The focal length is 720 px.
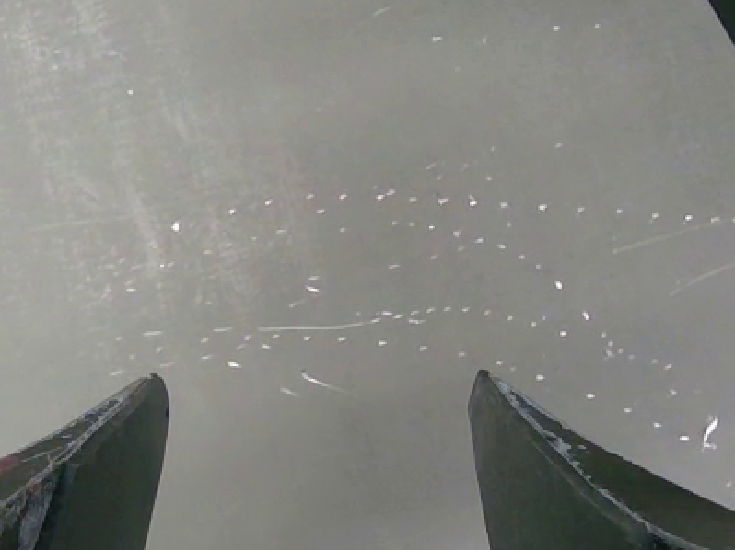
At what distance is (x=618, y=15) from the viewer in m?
0.294

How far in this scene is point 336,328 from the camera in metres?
0.274

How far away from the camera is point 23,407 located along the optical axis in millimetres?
262

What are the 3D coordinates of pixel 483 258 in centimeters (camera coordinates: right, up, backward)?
(4.4, 0.6, -28.1)

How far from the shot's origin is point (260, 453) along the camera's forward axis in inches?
10.56

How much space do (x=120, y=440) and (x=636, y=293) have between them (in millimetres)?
226

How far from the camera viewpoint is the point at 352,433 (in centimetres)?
27.2

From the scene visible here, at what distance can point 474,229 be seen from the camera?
11.09 inches

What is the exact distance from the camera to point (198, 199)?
0.899 feet

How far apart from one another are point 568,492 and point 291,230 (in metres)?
0.198

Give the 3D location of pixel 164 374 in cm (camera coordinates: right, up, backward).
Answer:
(-7.6, -3.7, -26.8)

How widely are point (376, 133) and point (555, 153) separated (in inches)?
2.78

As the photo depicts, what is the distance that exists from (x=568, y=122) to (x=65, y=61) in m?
0.197

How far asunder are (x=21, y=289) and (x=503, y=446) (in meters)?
0.211

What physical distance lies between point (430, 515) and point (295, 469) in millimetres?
54

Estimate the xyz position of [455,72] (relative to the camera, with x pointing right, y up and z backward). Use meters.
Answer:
(0.034, 0.079, -0.286)

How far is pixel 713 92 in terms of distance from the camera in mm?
294

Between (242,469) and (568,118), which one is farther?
(568,118)

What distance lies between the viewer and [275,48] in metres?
0.281
